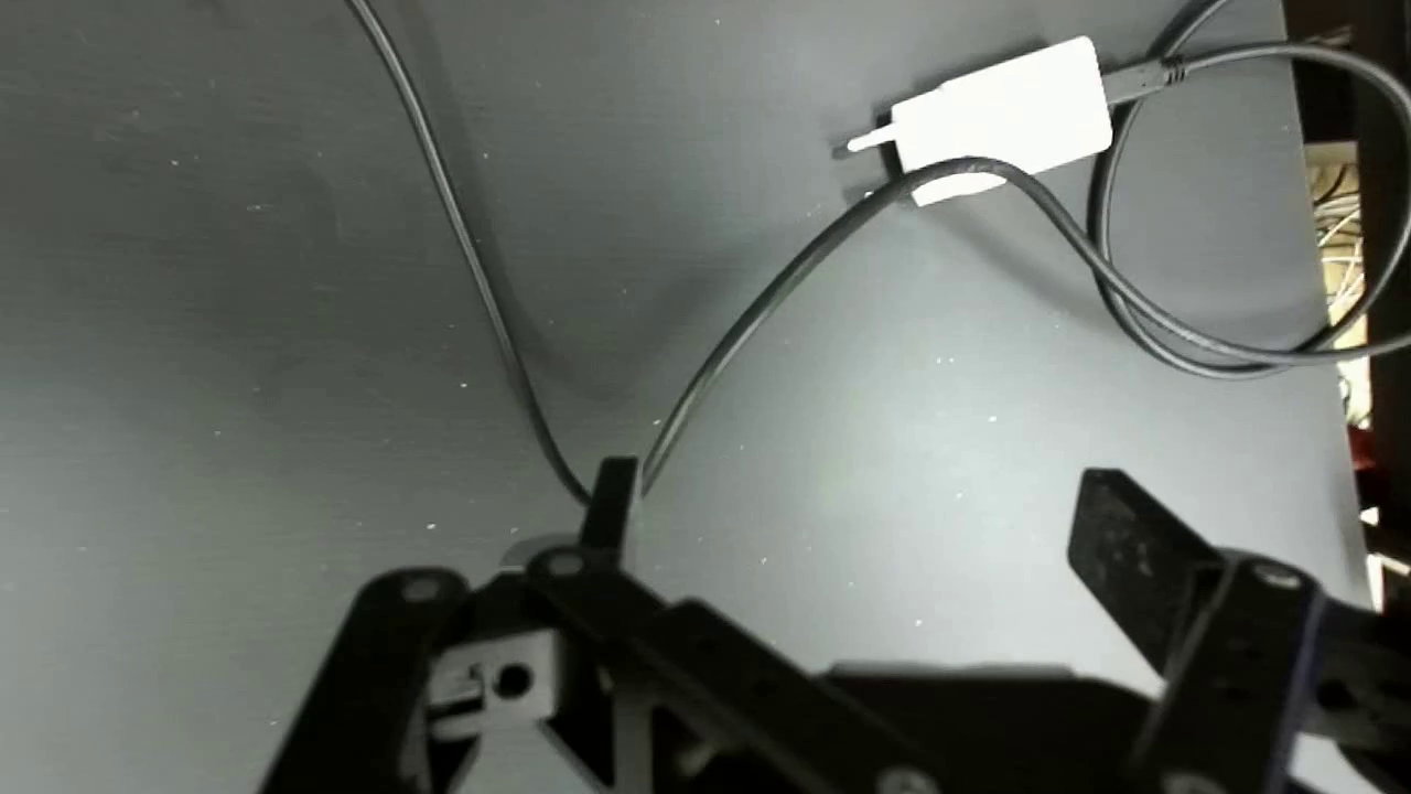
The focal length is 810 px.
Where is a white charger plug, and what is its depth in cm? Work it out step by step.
Location: (1016, 114)
Endpoints: (899, 157), (1104, 90)
Apparent span = sqrt((1104 - 899)^2 + (157 - 90)^2) = 216 px
Real span: about 7.0 cm
Distance = focal length * real span / apparent span = 810 * 7.0 / 216 = 26.2 cm
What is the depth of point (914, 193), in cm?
29.0
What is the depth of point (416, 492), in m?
0.308
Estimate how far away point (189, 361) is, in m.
0.293
